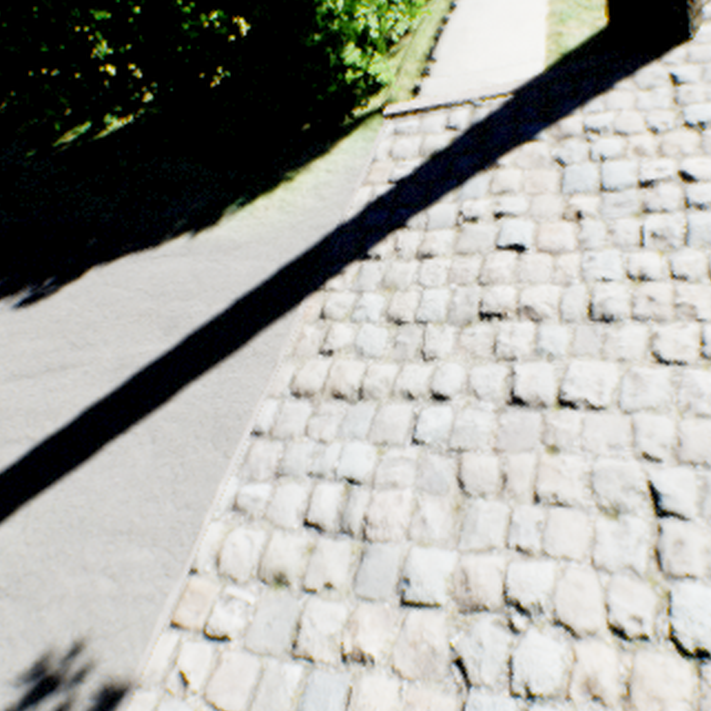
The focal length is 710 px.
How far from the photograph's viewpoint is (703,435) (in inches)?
161

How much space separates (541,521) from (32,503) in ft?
12.8

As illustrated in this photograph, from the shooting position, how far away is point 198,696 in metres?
4.24

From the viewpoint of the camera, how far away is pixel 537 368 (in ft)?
15.6

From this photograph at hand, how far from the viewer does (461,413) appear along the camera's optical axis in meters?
4.75

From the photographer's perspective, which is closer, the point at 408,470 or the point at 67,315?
the point at 408,470

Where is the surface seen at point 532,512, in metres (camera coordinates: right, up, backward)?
(1.04, -0.90, -4.13)

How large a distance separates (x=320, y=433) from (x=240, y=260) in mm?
2382

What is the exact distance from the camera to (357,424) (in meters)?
5.03

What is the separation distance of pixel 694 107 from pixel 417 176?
2.52m

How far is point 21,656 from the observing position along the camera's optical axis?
486 centimetres

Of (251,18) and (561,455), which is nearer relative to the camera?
(561,455)

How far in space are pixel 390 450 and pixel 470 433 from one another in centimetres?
55

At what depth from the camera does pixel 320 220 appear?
22.2ft

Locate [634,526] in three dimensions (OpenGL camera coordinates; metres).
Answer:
(1.55, -0.94, -3.90)

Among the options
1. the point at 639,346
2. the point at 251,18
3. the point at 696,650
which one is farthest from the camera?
the point at 251,18

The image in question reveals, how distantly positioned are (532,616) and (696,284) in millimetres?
2549

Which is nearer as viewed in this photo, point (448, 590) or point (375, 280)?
point (448, 590)

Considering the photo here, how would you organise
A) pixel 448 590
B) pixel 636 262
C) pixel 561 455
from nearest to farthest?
1. pixel 448 590
2. pixel 561 455
3. pixel 636 262

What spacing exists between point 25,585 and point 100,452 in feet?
3.48

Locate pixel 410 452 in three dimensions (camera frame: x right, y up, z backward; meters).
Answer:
(0.38, -0.63, -4.71)

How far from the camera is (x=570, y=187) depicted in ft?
19.0

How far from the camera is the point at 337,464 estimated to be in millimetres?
4883
